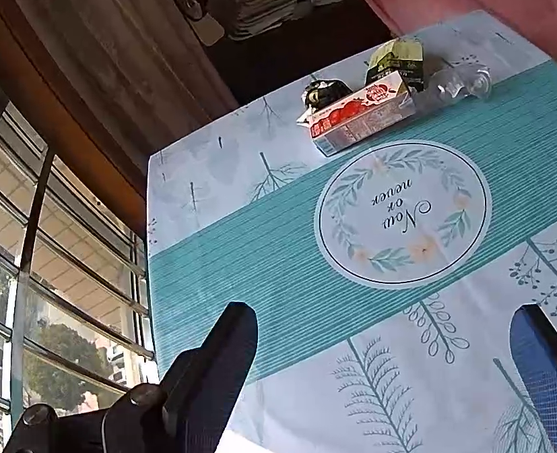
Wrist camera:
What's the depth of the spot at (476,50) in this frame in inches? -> About 22.3 in
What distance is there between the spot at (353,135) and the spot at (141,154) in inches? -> About 30.1 in
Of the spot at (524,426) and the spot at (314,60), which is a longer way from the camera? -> The spot at (314,60)
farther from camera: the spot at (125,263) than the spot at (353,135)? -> Yes
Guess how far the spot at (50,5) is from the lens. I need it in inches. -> About 30.1 in
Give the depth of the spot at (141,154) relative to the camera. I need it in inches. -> About 43.8 in
